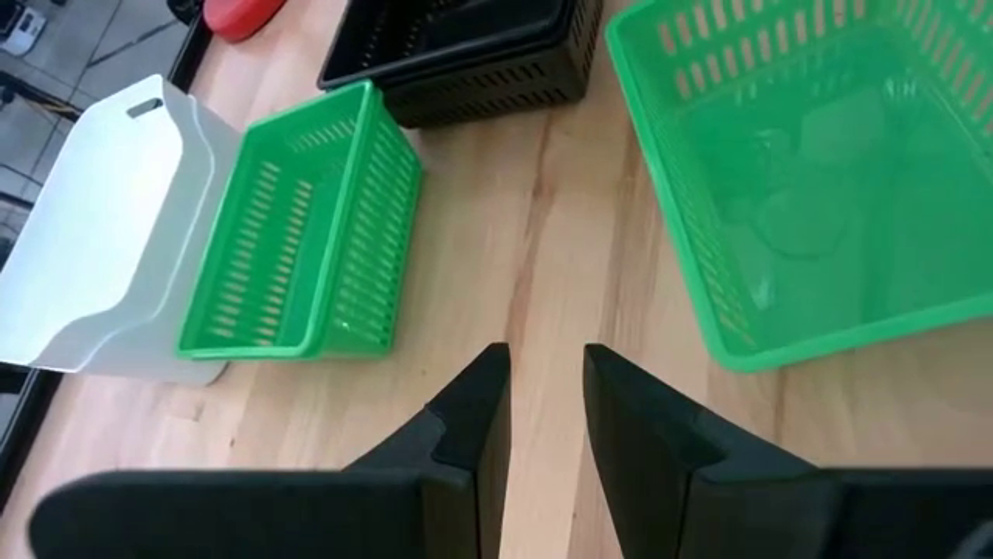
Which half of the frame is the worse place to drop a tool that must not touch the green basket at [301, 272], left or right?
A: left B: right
A
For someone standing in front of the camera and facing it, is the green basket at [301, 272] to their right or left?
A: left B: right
B
